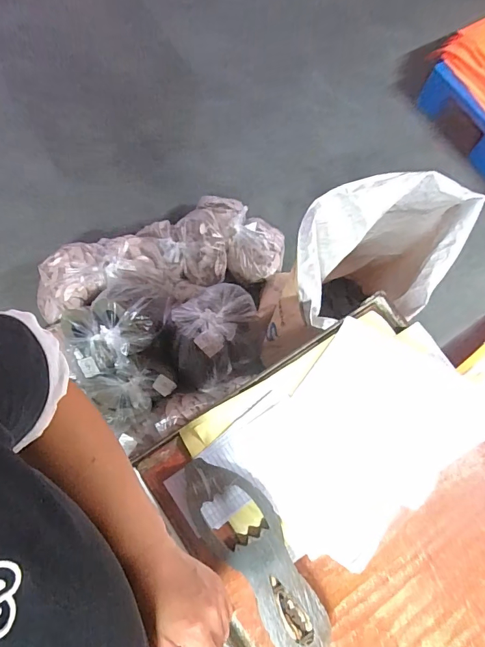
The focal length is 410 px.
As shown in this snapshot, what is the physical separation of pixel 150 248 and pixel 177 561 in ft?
3.673

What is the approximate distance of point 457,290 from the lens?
1562 mm

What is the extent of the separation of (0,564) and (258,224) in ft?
4.517

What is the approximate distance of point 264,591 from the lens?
477mm

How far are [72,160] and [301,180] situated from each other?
0.921 m

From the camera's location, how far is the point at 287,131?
1.861 m

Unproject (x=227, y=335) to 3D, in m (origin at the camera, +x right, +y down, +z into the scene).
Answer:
(-0.048, 0.044, 1.083)

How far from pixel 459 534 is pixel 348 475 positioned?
0.575ft

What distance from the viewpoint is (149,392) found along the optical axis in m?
1.102

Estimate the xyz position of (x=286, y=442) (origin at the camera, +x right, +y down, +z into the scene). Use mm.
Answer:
(60, 181, 588)

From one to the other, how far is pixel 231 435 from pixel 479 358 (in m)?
1.068

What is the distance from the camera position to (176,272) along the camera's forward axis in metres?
1.363

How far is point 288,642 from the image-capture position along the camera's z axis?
0.465 m

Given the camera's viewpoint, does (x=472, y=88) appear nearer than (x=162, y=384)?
No

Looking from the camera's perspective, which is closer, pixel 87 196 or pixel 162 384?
pixel 162 384

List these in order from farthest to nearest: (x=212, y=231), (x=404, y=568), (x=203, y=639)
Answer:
(x=212, y=231) > (x=404, y=568) > (x=203, y=639)

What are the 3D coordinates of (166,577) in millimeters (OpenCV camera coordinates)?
(-63, 206, 295)

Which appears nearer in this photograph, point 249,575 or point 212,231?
point 249,575

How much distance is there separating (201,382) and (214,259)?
42.4 cm

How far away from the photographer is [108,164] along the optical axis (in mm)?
1696

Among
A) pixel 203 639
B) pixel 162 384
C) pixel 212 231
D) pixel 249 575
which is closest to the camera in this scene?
pixel 203 639

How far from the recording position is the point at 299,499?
0.563 m

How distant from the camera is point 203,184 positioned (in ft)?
5.567
